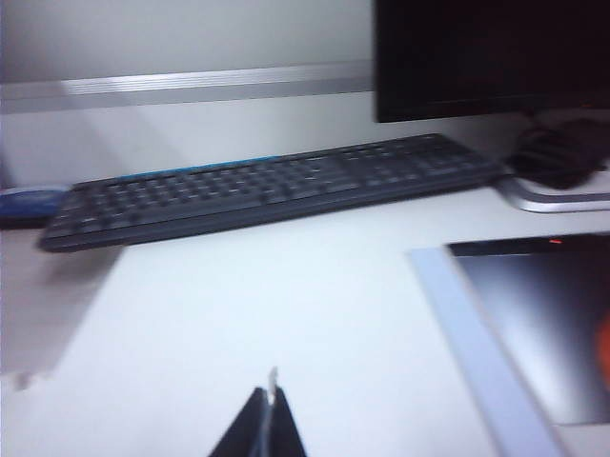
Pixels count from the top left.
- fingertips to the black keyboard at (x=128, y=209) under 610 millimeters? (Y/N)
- Y
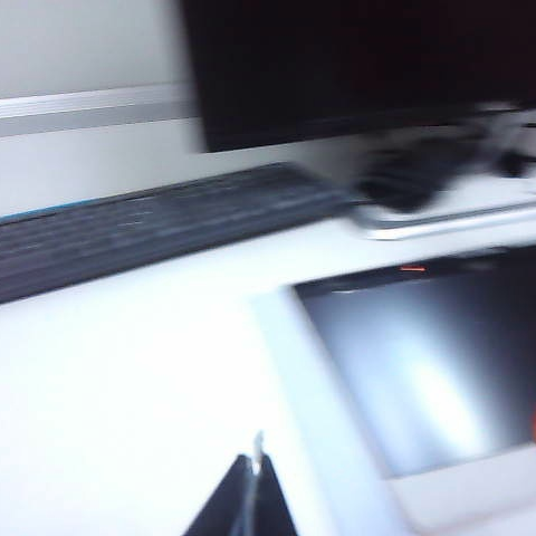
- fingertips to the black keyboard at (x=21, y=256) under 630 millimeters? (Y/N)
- Y
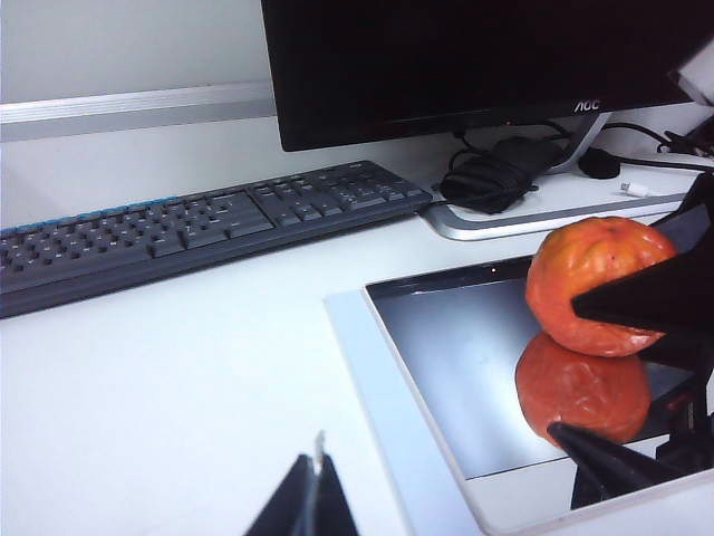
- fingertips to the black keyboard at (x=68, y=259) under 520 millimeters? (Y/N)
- Y
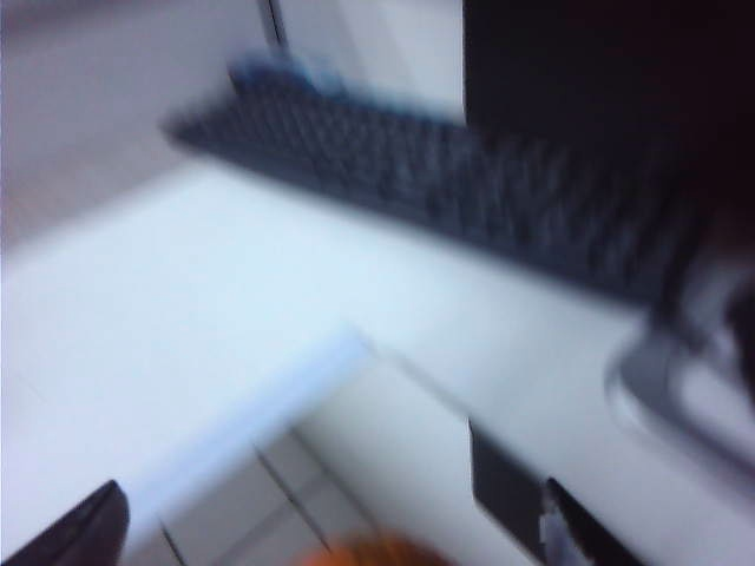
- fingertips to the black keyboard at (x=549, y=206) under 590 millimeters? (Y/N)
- Y
